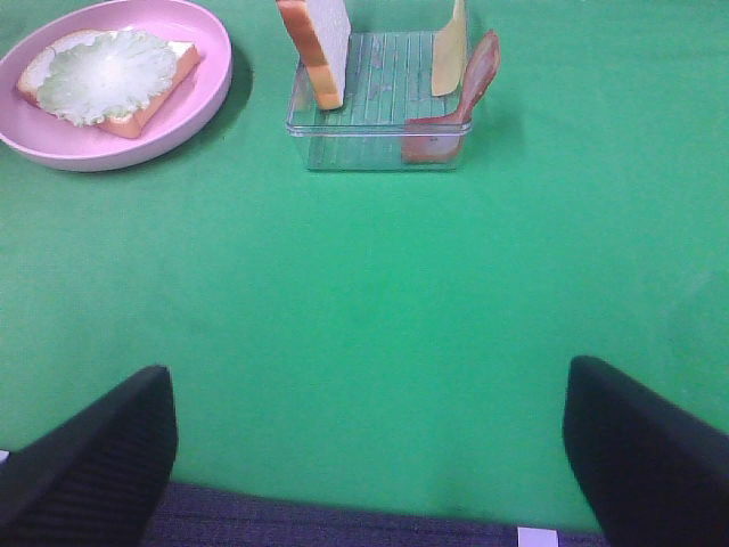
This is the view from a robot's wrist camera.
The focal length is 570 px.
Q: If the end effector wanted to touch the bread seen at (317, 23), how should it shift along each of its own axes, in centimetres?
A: left: 2.8 centimeters; up: 8.0 centimeters; forward: 35.1 centimeters
